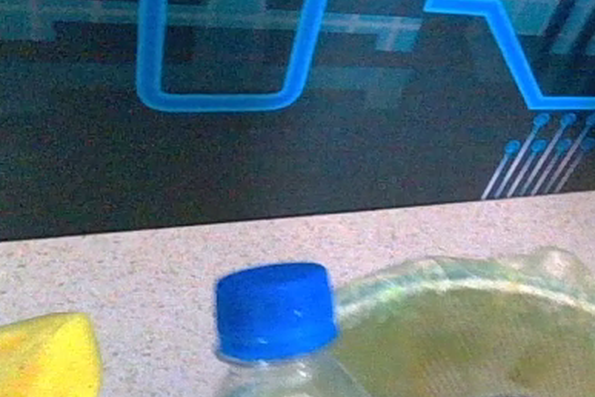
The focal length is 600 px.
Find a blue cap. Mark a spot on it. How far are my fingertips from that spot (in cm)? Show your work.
Where the fingertips would meet: pixel (360, 346), depth ≈ 9.3 cm
Blue cap: pixel (275, 311), depth ≈ 14.9 cm
Forward = object depth − fingertip depth = 14.9 − 9.3 = 5.6 cm
Right of the fingertips ≈ -2.0 cm
Down from the fingertips ≈ 1.2 cm
Total distance = √(forward² + right² + down²) = √(5.6² + (-2.0)² + 1.2²) = 6.1 cm
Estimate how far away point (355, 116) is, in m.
0.544
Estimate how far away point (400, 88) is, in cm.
53.8
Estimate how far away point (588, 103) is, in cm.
64.5
